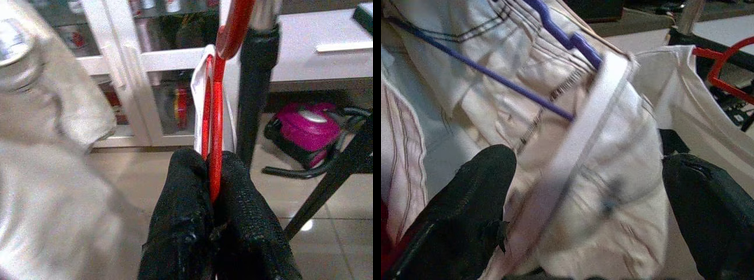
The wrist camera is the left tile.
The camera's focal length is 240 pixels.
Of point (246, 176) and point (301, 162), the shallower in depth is point (246, 176).
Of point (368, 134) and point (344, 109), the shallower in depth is point (368, 134).
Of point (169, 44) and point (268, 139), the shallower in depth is point (169, 44).
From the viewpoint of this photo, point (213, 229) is 0.062 meters away.
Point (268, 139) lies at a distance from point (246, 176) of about 1.042 meters.
